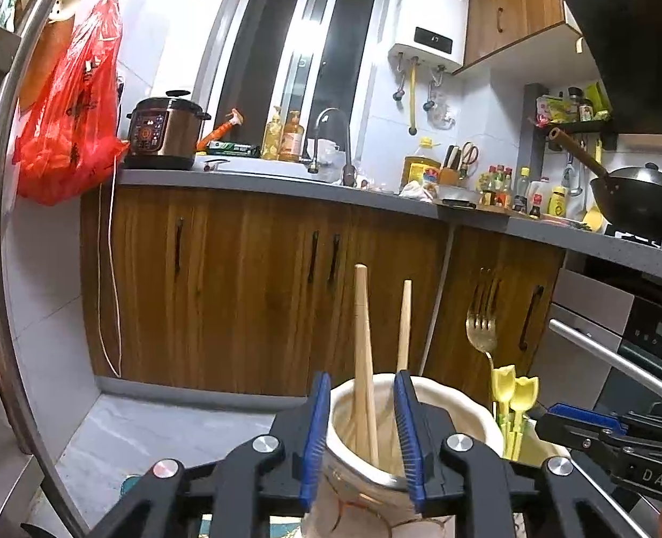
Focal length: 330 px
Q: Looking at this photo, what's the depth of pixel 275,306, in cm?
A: approximately 99.3 cm
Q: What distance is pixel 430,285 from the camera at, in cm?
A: approximately 106.3 cm
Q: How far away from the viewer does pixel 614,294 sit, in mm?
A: approximately 420 mm
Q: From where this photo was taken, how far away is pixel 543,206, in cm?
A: approximately 113.9 cm
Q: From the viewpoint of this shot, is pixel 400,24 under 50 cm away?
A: no
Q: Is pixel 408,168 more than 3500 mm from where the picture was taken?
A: no
